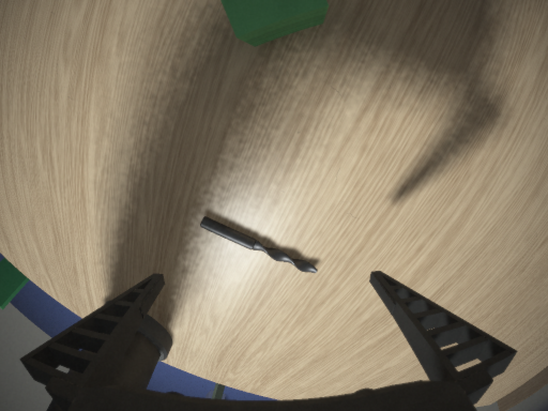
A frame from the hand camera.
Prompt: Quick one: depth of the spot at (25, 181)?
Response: 16.3 centimetres

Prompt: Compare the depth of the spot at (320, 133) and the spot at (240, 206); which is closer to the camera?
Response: the spot at (320, 133)

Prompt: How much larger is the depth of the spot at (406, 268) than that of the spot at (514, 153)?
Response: 4.8 centimetres

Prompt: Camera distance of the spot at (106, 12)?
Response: 9.6 centimetres

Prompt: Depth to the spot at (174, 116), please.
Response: 12.5 centimetres

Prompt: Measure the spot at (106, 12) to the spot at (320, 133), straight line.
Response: 14.2 centimetres

